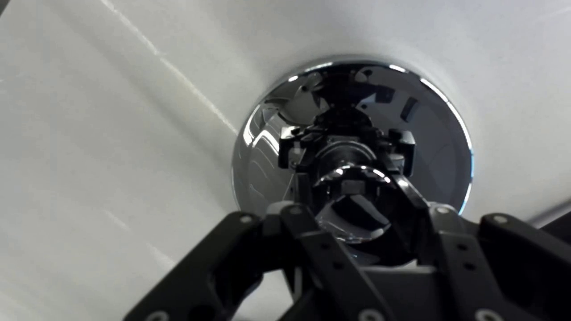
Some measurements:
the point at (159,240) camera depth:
225 mm
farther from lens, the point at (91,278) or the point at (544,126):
The point at (91,278)
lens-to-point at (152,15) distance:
165 mm
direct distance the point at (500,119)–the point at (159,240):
222 mm
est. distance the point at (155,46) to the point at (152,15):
15 mm
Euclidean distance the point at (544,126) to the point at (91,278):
310 mm
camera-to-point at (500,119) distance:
176 mm
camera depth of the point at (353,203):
159 mm
